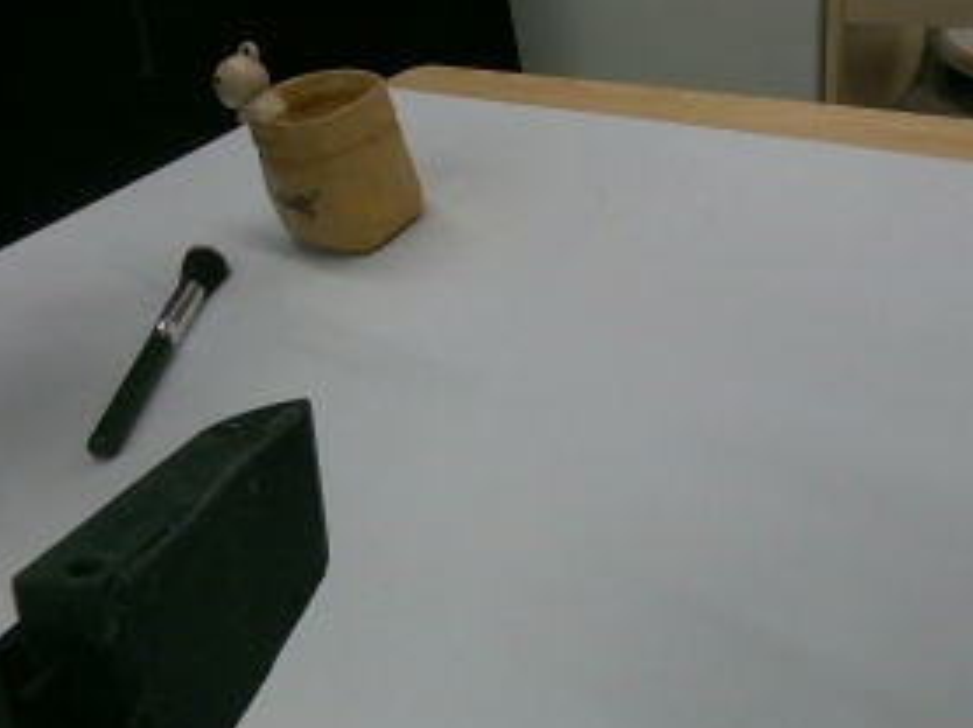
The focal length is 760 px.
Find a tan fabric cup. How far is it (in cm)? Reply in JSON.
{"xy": [327, 138], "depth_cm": 37.2}
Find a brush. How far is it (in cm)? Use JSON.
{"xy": [204, 267], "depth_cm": 41.0}
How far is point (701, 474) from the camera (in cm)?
26.3
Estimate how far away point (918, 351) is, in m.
0.292
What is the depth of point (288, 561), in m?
0.081
